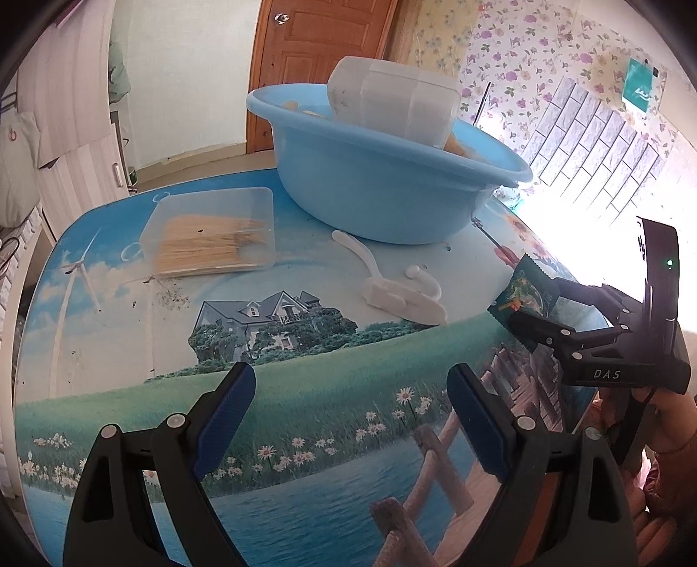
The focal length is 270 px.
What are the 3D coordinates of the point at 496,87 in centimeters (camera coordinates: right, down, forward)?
(77.4, -107.5, 93.9)

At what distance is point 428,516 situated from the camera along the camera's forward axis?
89 millimetres

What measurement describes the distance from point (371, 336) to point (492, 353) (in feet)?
0.281

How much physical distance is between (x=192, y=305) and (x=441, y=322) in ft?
0.513

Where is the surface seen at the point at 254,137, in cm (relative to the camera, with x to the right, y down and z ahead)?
(-57.7, -93.1, 134.9)

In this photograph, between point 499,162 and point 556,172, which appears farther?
point 556,172

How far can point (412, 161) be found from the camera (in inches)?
4.43

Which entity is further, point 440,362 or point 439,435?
point 440,362

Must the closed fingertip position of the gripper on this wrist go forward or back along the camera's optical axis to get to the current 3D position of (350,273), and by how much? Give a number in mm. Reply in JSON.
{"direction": "forward", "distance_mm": 49}

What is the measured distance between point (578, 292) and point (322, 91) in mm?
343

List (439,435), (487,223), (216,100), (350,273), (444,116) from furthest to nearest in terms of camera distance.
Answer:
(216,100)
(487,223)
(350,273)
(439,435)
(444,116)

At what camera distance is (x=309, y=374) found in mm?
129

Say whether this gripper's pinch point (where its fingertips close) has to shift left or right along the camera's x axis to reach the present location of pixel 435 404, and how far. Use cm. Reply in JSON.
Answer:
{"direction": "right", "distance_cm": 4.6}

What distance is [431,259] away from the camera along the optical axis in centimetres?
20.8

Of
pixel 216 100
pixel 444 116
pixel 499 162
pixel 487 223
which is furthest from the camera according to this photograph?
pixel 216 100

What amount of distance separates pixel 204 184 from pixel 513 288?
0.301 m

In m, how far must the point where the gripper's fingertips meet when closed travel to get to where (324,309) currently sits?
0.039

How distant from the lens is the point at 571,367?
10.7cm

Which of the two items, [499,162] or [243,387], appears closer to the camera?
[243,387]

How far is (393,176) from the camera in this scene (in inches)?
5.33

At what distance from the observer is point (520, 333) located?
0.543 feet

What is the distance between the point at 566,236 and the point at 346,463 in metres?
1.435

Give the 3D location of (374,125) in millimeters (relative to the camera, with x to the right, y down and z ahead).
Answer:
(11, -78, 108)

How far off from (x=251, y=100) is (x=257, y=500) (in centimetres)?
22.6

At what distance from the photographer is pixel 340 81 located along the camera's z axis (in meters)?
0.091

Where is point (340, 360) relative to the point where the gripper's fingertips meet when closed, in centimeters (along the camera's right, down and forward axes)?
(-0.5, 0.1, 0.7)

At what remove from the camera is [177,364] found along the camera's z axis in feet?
0.378
